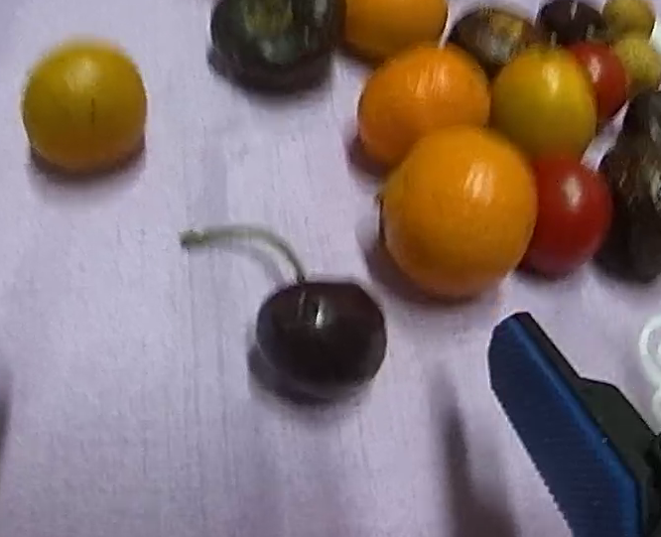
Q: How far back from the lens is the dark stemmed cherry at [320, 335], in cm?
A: 12.5 cm or so.
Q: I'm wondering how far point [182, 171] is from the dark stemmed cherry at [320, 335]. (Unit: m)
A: Approximately 0.072 m.
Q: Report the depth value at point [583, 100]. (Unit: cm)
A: That's 16.5 cm.
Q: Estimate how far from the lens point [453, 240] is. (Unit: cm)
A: Around 13.6 cm.
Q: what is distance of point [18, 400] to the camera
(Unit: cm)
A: About 12.9 cm from the camera.
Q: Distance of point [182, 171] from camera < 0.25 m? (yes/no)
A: yes
